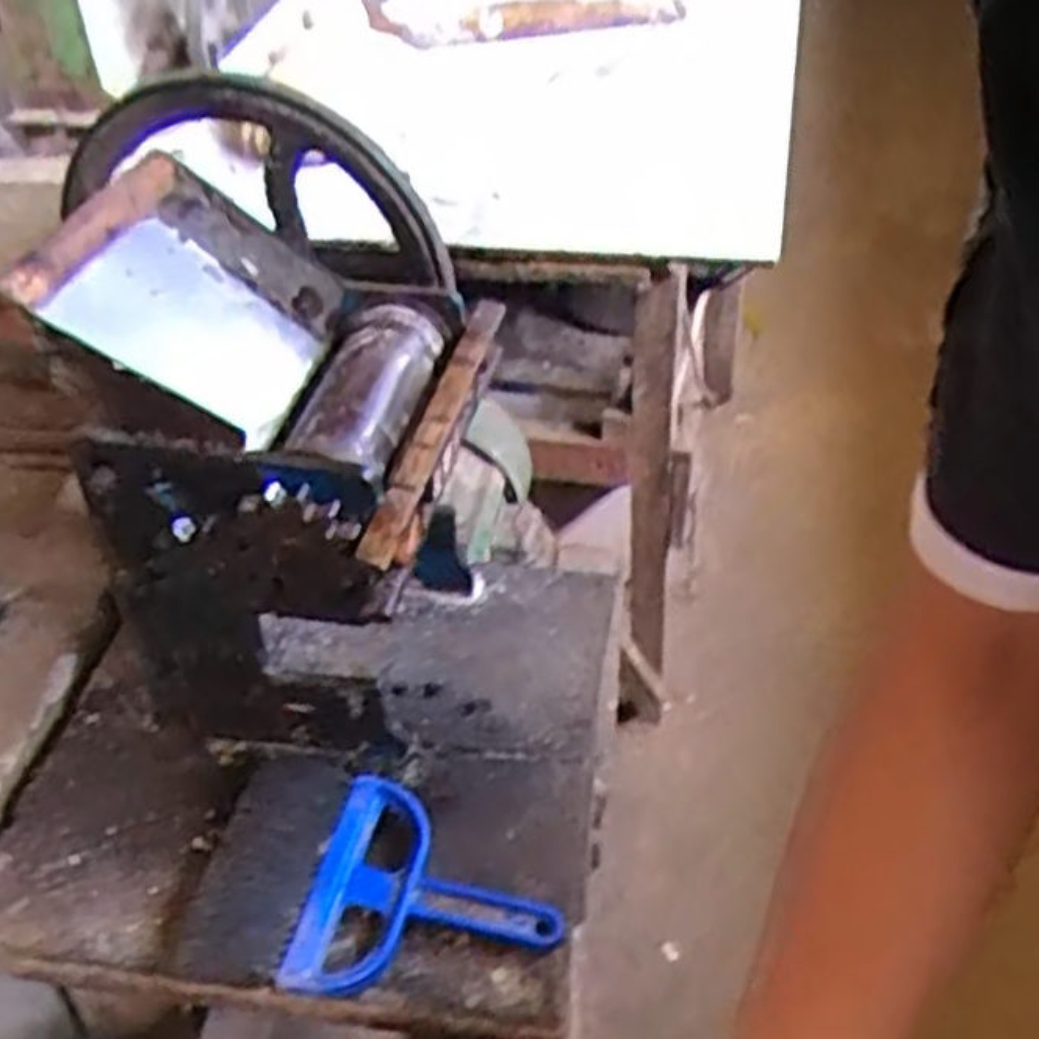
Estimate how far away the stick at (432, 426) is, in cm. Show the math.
Opposite edges: (495, 302), (377, 568)
Real size across the view ≈ 15.6 cm
Size in pixels = √((495 − 377)² + (568 − 302)²) = 291 px
Focal length ≈ 1160 px
Depth = focal length × real size ÷ size in pixels = 1160 × 15.6 ÷ 291 = 62.2 cm
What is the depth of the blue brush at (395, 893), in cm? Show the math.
Opposite edges: (214, 855), (565, 940)
Real size across the view ≈ 20.5 cm
Size in pixels = √((565 − 214)² + (940 − 855)²) = 361 px
Depth = focal length × real size ÷ size in pixels = 1160 × 20.5 ÷ 361 = 65.9 cm
